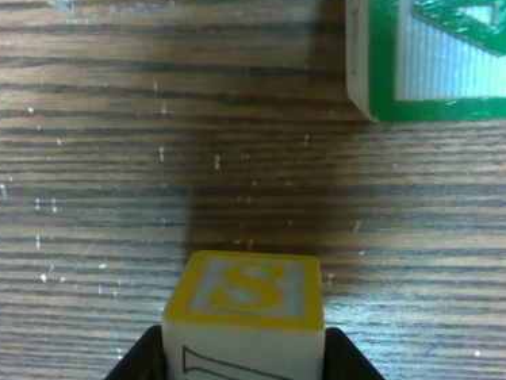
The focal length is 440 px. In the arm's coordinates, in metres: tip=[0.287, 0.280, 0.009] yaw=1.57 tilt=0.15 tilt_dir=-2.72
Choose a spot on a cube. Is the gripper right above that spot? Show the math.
Cube: pixel (244, 314)
Spot straight below the gripper: (256, 350)
Error right in the image: about -0.001 m
Error up in the image: about 0.015 m
Image right, in the arm's axes = (cos(yaw), sin(yaw)) = (cos(1.57), sin(1.57)) = (0.001, 1.000)
Image up, in the arm's axes = (-sin(yaw), cos(yaw)) = (-1.000, 0.001)
Move = error right * image right + error up * image up = -0.001 * (0.001, 1.000) + 0.015 * (-1.000, 0.001) = (-0.015, -0.001) m
Goal = tip + move = (0.287, 0.280) + (-0.015, -0.001) = (0.272, 0.279) m
Distance to move = sqrt((-0.015)^2 + (-0.001)^2) = 0.015 m
Lined up (within 0.02 m)? 0.015 < 0.02, so yes
